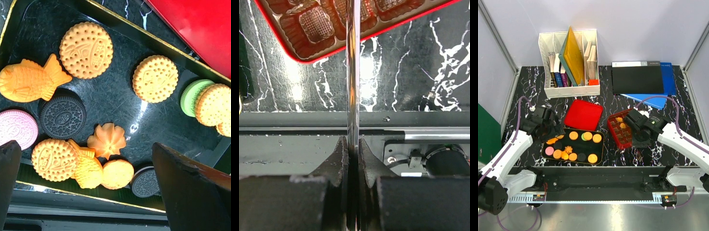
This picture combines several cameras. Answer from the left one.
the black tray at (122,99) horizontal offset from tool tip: 3 cm right
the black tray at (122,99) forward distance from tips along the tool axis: 9 cm
